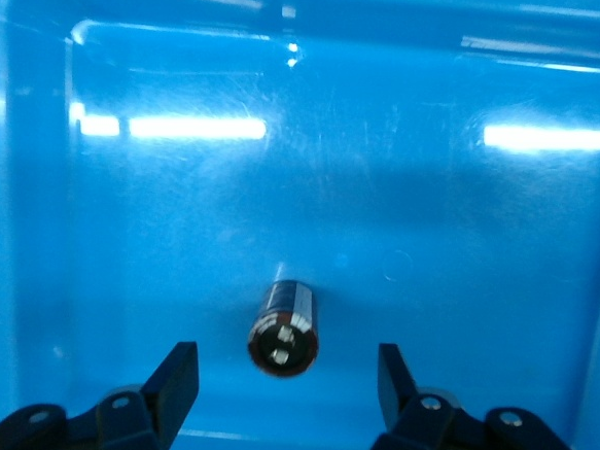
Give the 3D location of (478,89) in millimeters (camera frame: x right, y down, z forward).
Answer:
(87, -66, 191)

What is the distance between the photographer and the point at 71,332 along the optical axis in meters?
0.214

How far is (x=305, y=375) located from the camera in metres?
0.217

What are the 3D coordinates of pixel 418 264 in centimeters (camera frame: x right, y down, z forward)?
(6.2, 2.0, 20.6)

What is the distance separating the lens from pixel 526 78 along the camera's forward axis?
0.189 m

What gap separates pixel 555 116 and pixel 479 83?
0.042 meters

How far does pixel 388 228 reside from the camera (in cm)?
20.3

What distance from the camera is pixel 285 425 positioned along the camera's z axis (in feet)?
0.731

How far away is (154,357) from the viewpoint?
21.7 centimetres

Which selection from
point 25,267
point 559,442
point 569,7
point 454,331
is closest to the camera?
point 559,442

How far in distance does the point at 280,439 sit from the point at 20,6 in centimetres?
24.4

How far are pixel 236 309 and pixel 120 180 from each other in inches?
3.44

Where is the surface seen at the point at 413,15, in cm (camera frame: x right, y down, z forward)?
(4.9, -9.1, 17.0)

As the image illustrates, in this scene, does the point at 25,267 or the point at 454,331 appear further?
the point at 454,331

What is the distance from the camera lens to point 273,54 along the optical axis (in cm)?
19.0

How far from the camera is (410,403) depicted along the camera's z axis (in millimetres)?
112

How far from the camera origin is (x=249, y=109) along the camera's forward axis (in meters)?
0.194

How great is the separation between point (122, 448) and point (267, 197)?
0.433 ft

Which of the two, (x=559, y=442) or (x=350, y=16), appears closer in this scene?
(x=559, y=442)

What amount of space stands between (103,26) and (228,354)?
175mm

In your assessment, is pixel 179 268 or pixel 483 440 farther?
pixel 179 268

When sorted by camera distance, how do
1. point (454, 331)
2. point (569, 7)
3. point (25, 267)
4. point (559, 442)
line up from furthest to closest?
point (454, 331) > point (25, 267) > point (569, 7) > point (559, 442)

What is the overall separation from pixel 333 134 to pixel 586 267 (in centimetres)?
15.1
